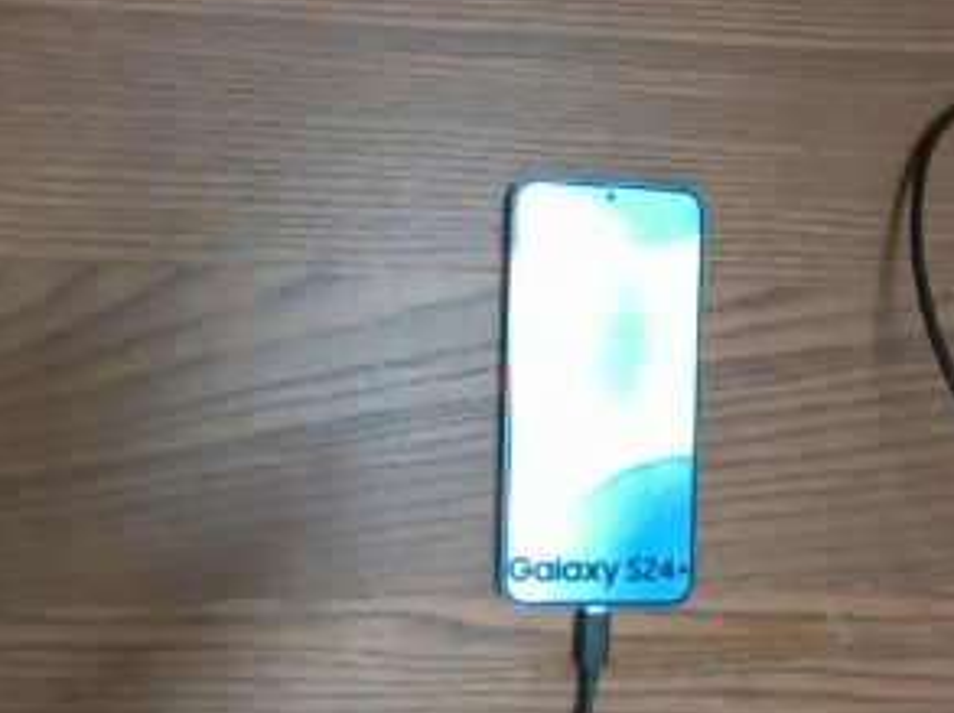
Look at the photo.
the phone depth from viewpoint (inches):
15.5
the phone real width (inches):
2.9
